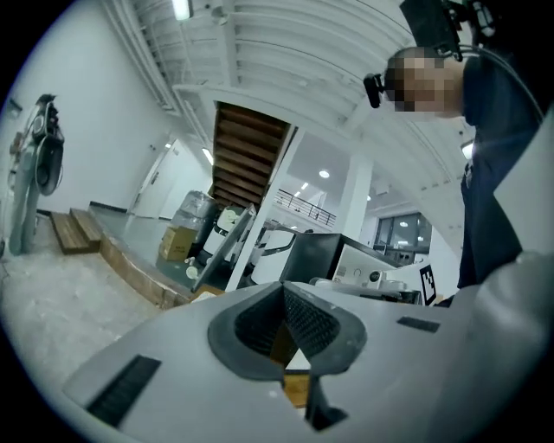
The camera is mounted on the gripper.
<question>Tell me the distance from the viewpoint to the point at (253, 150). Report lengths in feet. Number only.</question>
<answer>7.1</answer>
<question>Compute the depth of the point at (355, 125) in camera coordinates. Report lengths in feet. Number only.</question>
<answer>4.2</answer>
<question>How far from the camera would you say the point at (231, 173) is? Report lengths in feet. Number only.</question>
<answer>8.9</answer>
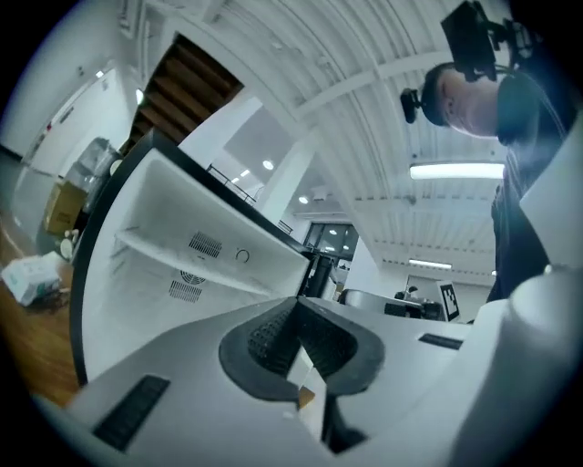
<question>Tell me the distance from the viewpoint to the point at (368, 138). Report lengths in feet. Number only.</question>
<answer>4.7</answer>
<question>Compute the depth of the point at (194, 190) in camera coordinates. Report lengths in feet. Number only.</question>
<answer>0.6</answer>
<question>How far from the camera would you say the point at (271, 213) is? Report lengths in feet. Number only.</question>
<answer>4.2</answer>
